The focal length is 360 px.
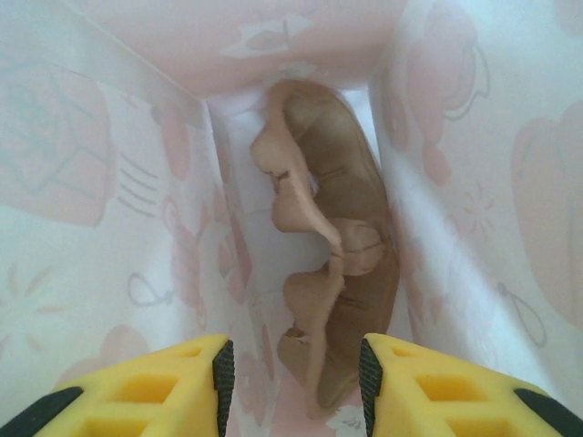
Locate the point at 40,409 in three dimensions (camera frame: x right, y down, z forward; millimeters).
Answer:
(-41, 31, 57)

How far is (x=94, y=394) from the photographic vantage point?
0.06 m

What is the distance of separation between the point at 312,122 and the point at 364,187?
0.06 metres

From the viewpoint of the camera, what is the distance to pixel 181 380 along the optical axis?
0.219 ft

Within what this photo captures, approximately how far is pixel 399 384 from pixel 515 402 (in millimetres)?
19

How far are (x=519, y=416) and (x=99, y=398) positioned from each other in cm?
6.9

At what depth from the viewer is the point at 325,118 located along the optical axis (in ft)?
0.78

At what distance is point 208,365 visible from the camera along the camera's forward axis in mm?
72

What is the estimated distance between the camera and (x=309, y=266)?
26.8 centimetres

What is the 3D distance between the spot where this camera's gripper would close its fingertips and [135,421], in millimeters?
45

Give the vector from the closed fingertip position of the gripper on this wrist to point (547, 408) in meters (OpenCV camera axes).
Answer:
(0.041, -0.004, -0.036)

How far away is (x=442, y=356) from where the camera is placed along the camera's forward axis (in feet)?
0.25

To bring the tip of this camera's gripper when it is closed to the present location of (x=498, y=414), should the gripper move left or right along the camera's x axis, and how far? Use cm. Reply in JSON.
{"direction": "right", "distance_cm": 3.2}

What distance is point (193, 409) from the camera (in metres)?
0.06

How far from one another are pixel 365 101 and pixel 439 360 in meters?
0.21

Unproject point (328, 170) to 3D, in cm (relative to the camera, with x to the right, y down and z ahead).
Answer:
(2.3, -3.1, 24.6)

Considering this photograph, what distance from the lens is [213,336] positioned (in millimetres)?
86

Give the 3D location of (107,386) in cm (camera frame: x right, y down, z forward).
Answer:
(-3.4, 3.1, 6.4)

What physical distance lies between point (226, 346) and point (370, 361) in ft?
0.11

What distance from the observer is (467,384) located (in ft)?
0.22

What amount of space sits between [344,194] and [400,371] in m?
0.18
